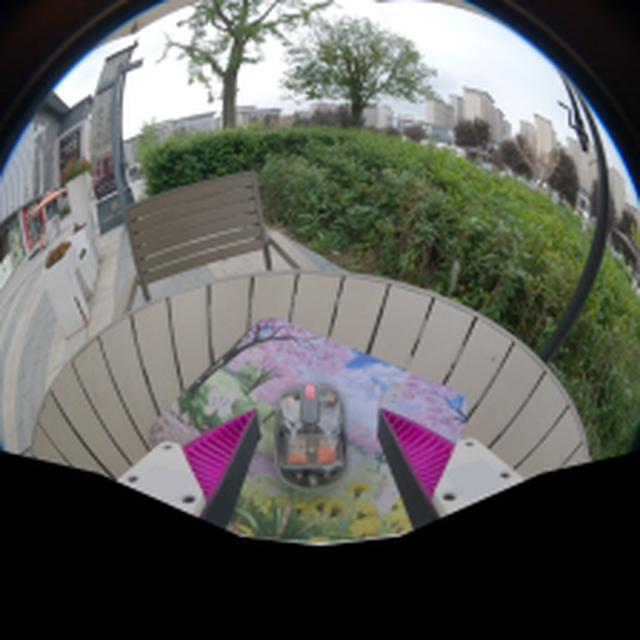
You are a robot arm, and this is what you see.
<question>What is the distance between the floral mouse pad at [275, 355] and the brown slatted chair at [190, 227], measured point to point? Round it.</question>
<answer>69cm.</answer>
